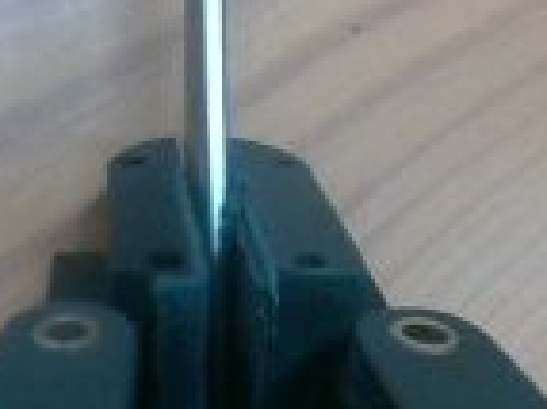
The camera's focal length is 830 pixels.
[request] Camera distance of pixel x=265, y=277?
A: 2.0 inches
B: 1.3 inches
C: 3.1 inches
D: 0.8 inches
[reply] C
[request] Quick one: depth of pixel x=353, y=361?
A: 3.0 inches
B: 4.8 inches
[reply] A
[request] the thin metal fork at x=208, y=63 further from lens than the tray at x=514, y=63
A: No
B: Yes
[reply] A
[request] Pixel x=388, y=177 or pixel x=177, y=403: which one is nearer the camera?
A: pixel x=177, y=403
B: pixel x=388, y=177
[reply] A
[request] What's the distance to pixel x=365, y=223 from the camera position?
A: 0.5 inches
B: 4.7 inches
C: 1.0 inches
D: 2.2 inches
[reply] B
